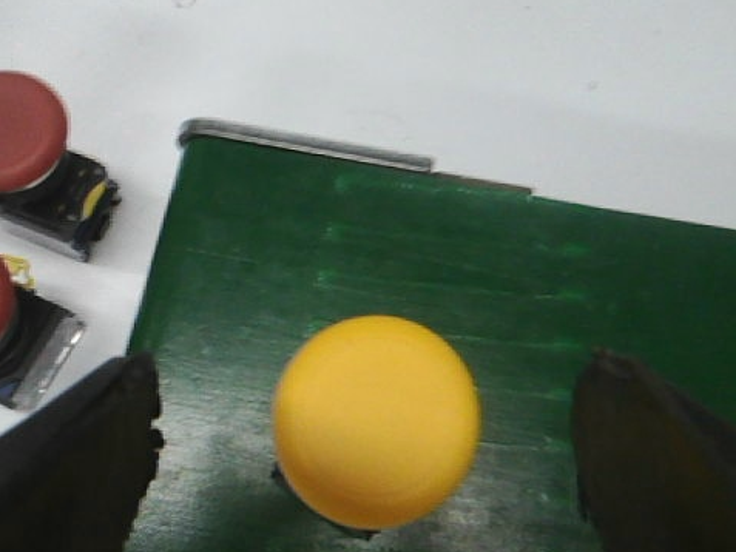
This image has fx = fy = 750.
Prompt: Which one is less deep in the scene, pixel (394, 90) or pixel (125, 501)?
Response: Pixel (125, 501).

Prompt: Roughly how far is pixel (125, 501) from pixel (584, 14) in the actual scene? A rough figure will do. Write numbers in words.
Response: Three hundred six millimetres.

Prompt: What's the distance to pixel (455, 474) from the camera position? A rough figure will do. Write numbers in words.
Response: One hundred forty-three millimetres.

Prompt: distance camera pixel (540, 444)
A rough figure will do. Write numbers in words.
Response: Two hundred sixteen millimetres.

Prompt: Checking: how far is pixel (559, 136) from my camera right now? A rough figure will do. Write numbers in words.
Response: Three hundred twenty millimetres.

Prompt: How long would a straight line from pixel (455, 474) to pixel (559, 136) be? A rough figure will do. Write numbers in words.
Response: Two hundred twelve millimetres.

